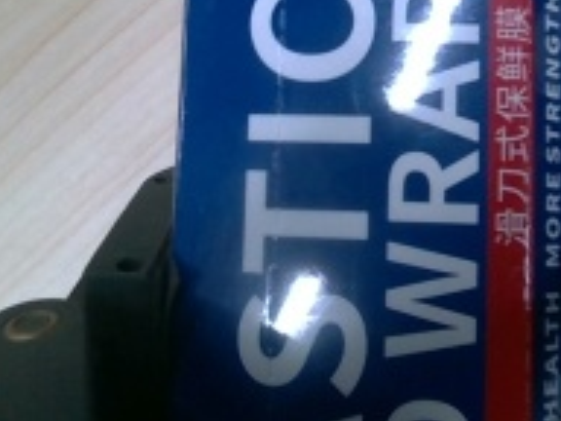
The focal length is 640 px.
Q: What's the depth to the plastic wrap box near x=369, y=179?
A: About 6.8 centimeters from the camera.
Q: camera to the spot at x=504, y=171 distance pls
A: Its depth is about 6.7 centimeters.
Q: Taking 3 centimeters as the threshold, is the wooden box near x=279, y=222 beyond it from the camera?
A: I can't tell, because I don't see any wooden box.
